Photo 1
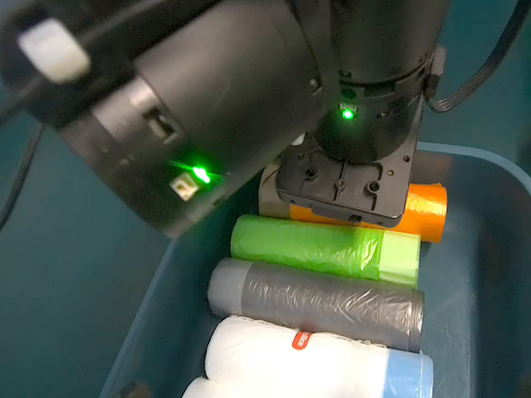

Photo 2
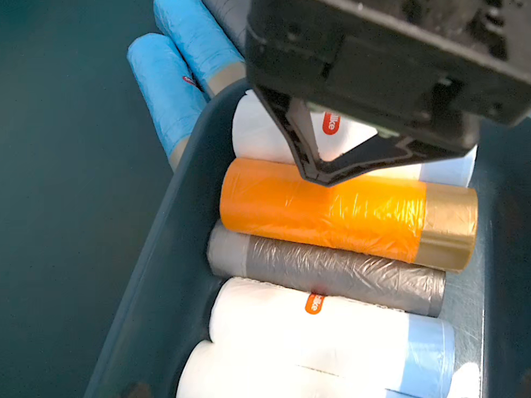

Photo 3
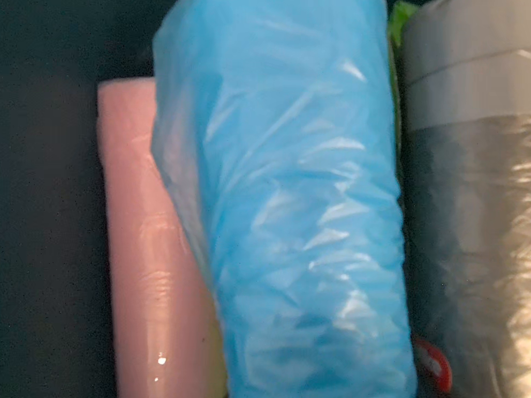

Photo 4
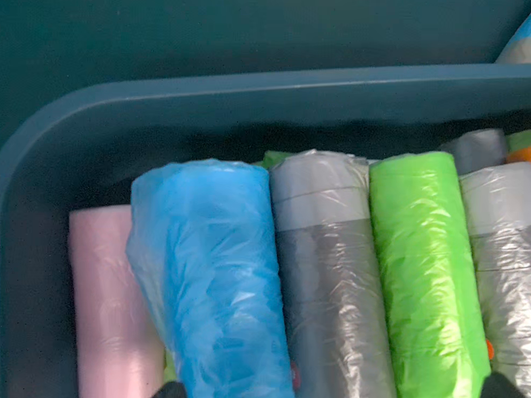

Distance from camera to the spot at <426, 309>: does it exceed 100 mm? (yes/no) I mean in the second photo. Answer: yes
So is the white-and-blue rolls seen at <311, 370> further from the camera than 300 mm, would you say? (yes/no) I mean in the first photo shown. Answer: no
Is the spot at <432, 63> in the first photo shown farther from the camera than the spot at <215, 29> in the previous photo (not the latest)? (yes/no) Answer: yes
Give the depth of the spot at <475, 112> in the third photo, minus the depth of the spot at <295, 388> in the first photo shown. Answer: -155 mm
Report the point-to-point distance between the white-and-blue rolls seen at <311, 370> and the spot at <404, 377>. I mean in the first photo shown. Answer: approximately 56 mm
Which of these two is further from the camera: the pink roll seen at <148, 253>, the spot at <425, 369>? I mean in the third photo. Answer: the pink roll seen at <148, 253>
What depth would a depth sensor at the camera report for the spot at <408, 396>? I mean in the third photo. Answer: approximately 66 mm
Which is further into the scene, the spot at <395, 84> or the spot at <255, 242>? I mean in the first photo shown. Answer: the spot at <255, 242>
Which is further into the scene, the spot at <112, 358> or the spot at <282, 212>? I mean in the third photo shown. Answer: the spot at <112, 358>
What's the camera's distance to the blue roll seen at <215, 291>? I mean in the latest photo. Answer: approximately 135 mm
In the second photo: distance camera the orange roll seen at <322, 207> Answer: approximately 204 mm
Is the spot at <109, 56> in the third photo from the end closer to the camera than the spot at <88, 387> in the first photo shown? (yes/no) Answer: no
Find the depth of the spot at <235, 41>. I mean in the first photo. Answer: approximately 75 mm
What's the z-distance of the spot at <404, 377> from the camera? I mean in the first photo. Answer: approximately 205 mm
